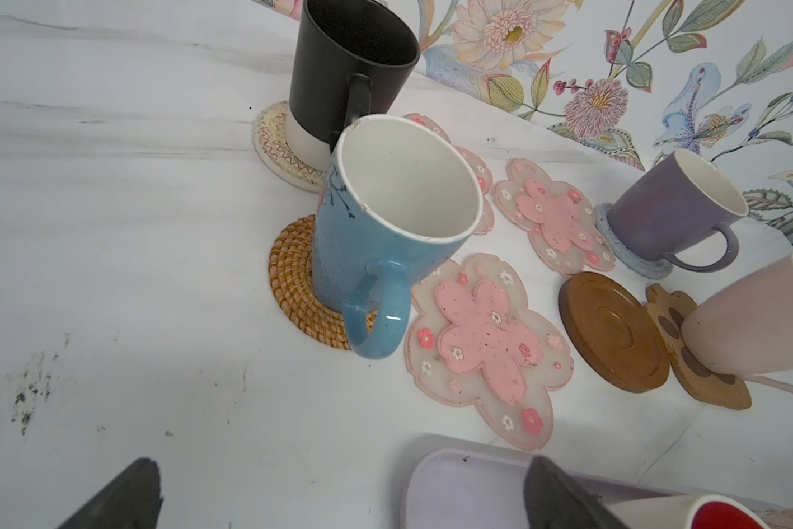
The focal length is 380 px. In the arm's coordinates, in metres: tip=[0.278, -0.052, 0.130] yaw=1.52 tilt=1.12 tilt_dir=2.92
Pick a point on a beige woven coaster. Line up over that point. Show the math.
Beige woven coaster: pixel (309, 314)
Going straight down, the gripper lands at: (260, 522)
Gap right in the image ≈ 0.018 m
Gap up in the image ≈ 0.110 m
Image right, in the arm's axes = (cos(yaw), sin(yaw)) = (cos(1.52), sin(1.52)) = (0.051, 0.999)
Image up, in the arm's axes = (-sin(yaw), cos(yaw)) = (-0.999, 0.051)
Move = gap right × image right + gap up × image up = 0.018 × (0.051, 0.999) + 0.110 × (-0.999, 0.051) = (-0.109, 0.024) m
New position = tip + move = (0.278, -0.052) + (-0.109, 0.024) = (0.169, -0.028) m
Distance to move = √((-0.109)² + 0.024²) = 0.112 m
Lined up already (within 0.02 m)? 0.112 ≥ 0.02, so no
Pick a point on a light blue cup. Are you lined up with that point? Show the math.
Light blue cup: pixel (424, 190)
Going straight down, the gripper lands at: (260, 522)
Gap right in the image ≈ 0.068 m
Gap up in the image ≈ 0.157 m
Image right, in the arm's axes = (cos(yaw), sin(yaw)) = (cos(1.52), sin(1.52)) = (0.051, 0.999)
Image up, in the arm's axes = (-sin(yaw), cos(yaw)) = (-0.999, 0.051)
Move = gap right × image right + gap up × image up = 0.068 × (0.051, 0.999) + 0.157 × (-0.999, 0.051) = (-0.153, 0.076) m
New position = tip + move = (0.278, -0.052) + (-0.153, 0.076) = (0.125, 0.024) m
Distance to move = √((-0.153)² + 0.076²) = 0.171 m
Lined up (within 0.02 m)? 0.171 ≥ 0.02, so no
